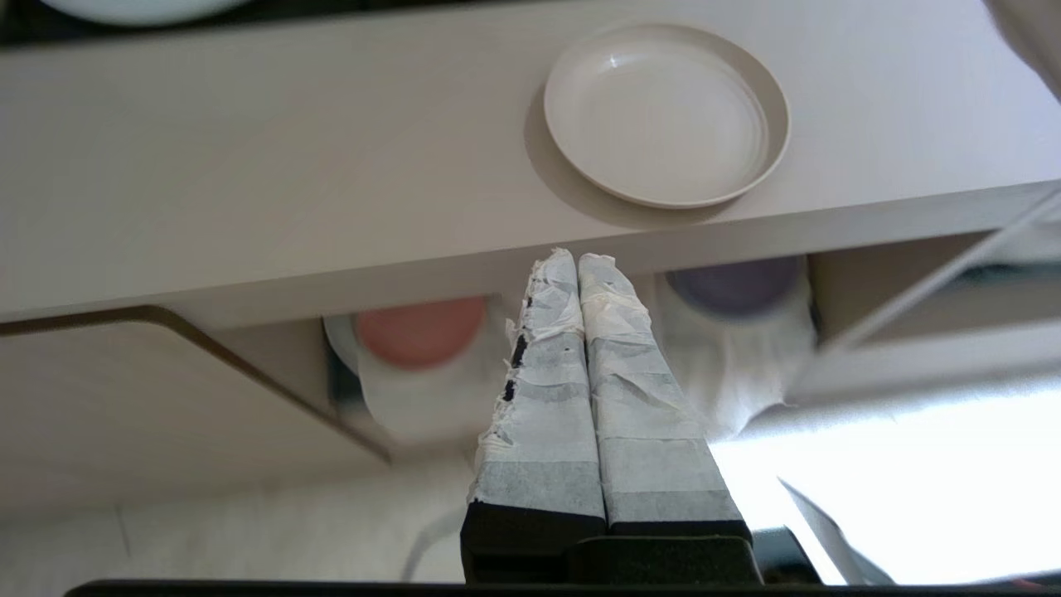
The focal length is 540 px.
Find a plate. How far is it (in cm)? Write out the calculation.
Location: (665, 102)
Edge pixels: (545, 116), (788, 116)
Size in pixels = 788 - 545 = 243 px
Actual size ≈ 20.2 cm
Distance = focal length * actual size / size in pixels = 540 * 20.2 / 243 = 44.9 cm
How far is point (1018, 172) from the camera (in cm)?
44.5
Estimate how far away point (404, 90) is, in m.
0.480
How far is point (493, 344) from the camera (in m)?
0.844
